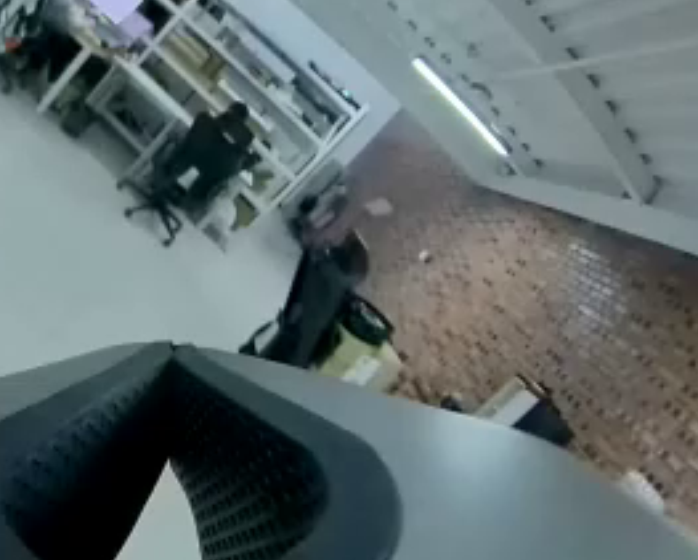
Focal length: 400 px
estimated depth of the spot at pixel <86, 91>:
11.7 ft
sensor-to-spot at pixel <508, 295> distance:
18.9 ft
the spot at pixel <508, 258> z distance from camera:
20.6 ft
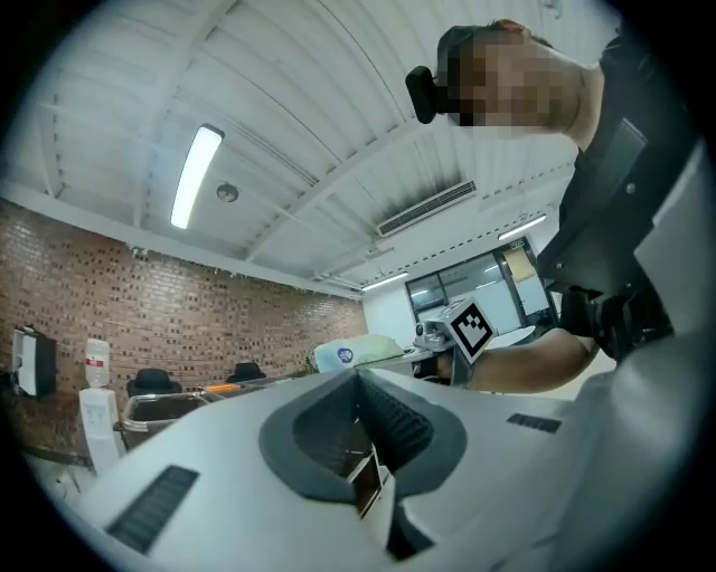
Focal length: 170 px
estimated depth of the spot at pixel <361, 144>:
6.4 ft
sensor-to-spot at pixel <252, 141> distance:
5.1 ft
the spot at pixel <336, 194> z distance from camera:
8.9 ft
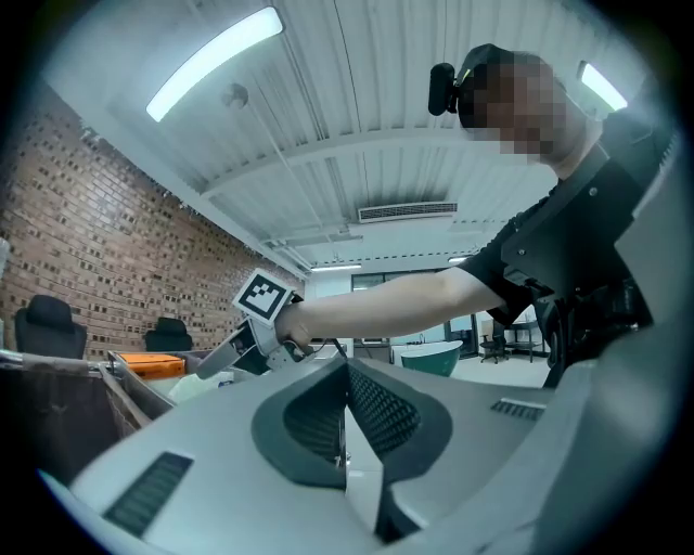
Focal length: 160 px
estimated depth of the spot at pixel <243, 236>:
10.9 ft
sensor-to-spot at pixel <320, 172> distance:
8.3 ft
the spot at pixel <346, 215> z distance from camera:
12.0 ft
